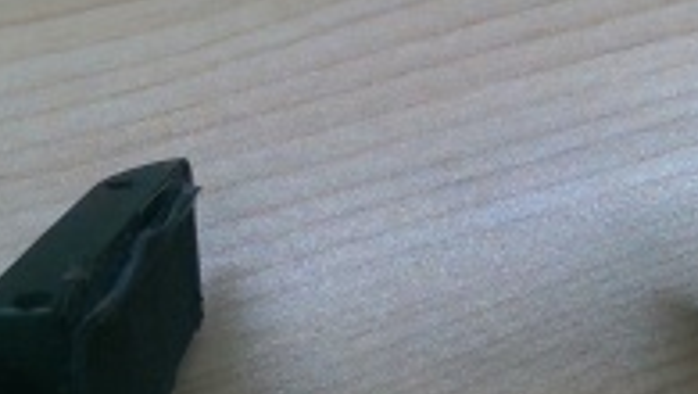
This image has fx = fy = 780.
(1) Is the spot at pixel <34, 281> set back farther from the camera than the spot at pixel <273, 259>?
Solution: no
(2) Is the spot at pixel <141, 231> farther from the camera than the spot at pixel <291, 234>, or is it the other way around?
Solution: the spot at pixel <291, 234>
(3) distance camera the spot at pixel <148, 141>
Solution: about 12.7 centimetres
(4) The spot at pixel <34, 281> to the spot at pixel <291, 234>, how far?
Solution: about 5.4 centimetres
